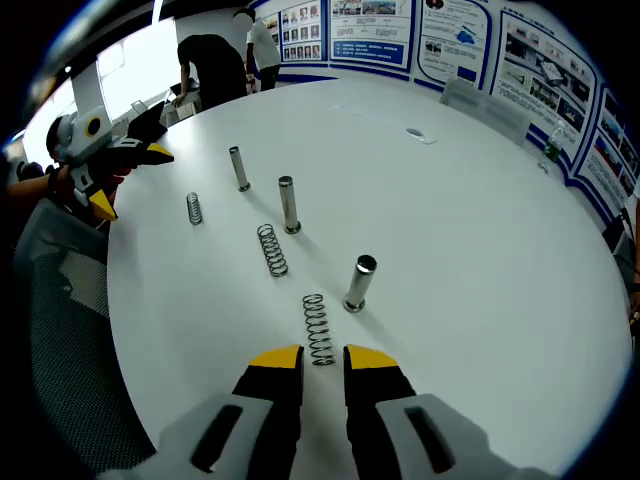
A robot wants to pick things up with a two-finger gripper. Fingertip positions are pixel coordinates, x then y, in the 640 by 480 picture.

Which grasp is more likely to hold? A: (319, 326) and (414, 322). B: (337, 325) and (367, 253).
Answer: B

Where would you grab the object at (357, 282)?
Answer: [[313, 284], [402, 288]]

